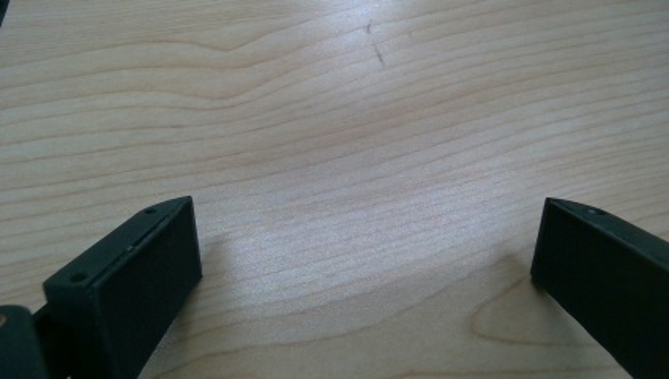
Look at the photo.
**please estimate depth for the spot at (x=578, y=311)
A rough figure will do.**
73 millimeters

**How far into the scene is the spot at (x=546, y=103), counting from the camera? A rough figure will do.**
124 millimeters

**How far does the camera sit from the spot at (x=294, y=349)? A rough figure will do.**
90 millimeters

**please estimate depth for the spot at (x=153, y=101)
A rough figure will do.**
124 millimeters

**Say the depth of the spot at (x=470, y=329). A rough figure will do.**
92 millimeters

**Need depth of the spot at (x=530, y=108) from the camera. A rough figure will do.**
123 millimeters

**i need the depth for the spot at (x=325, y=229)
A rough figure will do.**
104 millimeters

